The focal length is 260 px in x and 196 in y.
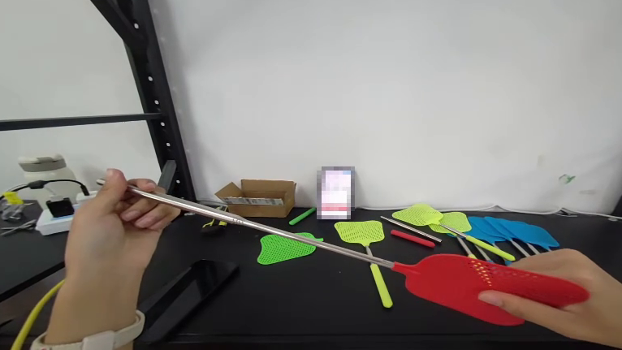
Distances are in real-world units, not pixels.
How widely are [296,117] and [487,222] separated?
0.547m

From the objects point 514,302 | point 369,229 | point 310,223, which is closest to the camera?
point 514,302

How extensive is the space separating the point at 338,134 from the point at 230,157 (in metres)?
0.274

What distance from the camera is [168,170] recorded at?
0.694 meters

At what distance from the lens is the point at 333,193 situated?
0.626 m

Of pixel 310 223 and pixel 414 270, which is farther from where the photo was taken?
pixel 310 223

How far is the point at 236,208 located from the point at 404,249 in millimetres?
395

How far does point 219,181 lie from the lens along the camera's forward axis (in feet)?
2.410

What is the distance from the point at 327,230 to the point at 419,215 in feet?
0.732

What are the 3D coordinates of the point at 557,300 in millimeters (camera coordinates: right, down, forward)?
(155, 107, 135)

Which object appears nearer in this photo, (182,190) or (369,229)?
(369,229)

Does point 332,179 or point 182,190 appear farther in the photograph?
point 182,190

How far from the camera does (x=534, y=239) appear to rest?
0.451 m

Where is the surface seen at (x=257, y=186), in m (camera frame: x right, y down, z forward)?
(-0.126, 0.037, 0.711)

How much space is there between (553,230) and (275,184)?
32.73 inches

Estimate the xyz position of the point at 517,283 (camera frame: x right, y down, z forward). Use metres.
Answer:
(0.131, 0.093, 0.141)

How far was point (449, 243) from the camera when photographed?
1.551ft

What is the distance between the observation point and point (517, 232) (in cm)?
47.8

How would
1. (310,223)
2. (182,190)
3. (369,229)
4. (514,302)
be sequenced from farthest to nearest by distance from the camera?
(182,190)
(310,223)
(369,229)
(514,302)

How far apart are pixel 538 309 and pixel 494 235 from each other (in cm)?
42.2

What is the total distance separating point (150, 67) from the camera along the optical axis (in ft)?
1.935

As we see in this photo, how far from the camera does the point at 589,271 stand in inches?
4.98

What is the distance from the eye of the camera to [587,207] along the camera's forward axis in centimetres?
55.3
